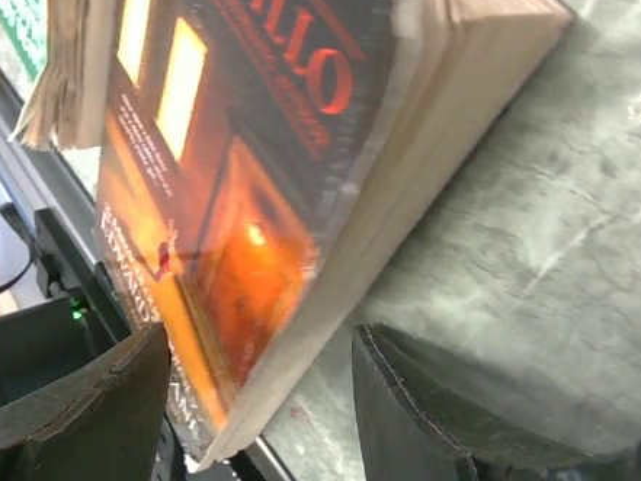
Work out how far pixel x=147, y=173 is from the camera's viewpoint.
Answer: The depth is 19.6 centimeters.
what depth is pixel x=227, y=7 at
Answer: Pixel x=227, y=7 sits about 12.8 centimeters away.
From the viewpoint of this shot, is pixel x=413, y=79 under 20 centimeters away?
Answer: yep
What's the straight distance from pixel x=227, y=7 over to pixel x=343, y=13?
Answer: Looks like 4.2 centimeters.
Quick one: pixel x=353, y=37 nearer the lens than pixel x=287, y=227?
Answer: yep
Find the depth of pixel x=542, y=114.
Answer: Its depth is about 10.1 centimeters.
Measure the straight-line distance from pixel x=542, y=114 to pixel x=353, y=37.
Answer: Around 3.5 centimeters.
